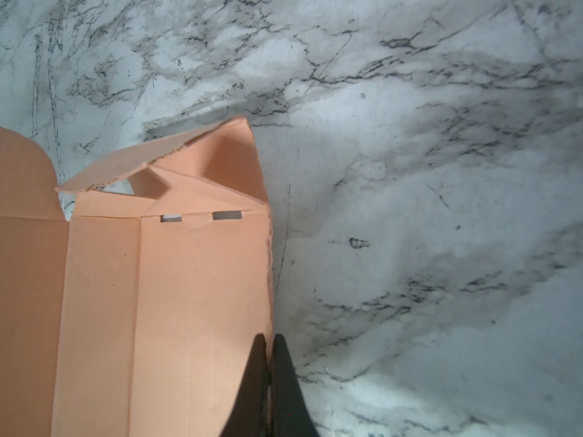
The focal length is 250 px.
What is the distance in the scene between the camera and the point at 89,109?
19.4cm

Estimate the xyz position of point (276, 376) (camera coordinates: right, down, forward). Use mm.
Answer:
(-5, 43, 73)

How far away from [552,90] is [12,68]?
454 mm

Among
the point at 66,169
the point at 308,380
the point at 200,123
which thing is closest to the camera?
the point at 308,380

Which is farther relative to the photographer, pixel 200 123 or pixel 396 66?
pixel 200 123

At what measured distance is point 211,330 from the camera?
13.0 centimetres

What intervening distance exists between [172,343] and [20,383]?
0.063 m

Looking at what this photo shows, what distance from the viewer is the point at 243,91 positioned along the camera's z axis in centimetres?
14.5

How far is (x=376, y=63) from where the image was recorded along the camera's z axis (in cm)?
12.2

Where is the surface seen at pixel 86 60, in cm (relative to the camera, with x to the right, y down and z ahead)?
(-18.4, -13.2, 20.3)

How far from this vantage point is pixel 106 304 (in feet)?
0.431

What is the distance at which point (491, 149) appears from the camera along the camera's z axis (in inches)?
4.11

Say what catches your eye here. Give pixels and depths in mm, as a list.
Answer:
- paper box [159, 302]: 139 mm

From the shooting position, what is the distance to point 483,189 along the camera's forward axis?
0.104 m

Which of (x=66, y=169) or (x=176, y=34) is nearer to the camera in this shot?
(x=176, y=34)

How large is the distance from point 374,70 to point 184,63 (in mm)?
126

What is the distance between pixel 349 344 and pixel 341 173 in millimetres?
74

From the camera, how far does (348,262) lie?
11.8cm
